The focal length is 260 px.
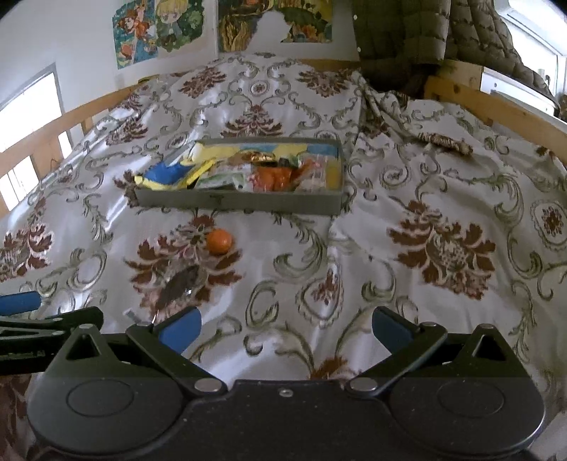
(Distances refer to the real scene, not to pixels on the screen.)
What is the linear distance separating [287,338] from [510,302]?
0.27m

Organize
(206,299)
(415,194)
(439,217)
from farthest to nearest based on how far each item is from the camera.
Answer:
(415,194), (439,217), (206,299)

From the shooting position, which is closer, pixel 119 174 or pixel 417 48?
pixel 119 174

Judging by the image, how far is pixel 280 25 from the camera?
90.9 centimetres

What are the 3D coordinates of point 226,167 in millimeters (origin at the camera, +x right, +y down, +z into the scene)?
(-111, -141, 461)

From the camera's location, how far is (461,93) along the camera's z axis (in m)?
0.49

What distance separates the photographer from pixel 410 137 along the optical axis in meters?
0.56

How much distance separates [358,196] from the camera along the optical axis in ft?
1.33

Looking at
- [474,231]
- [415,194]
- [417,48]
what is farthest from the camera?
[417,48]

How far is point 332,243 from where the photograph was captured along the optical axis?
0.994 feet

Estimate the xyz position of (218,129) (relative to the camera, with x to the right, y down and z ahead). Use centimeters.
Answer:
(-18.4, -30.6, 64.6)

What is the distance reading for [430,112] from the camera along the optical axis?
1.702 feet

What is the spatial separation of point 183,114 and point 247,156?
33.3 cm

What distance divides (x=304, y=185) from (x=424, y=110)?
0.42 m

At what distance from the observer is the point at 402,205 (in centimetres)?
38.4

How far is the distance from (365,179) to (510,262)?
0.28 m

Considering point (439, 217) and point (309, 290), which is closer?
point (309, 290)

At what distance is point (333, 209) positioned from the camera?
37.2 centimetres

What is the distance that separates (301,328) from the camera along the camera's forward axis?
0.771 feet

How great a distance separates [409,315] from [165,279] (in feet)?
0.90

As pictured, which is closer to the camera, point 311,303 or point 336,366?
point 336,366

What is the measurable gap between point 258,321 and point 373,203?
246 mm

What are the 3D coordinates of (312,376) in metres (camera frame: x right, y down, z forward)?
(0.021, 0.112, 0.206)
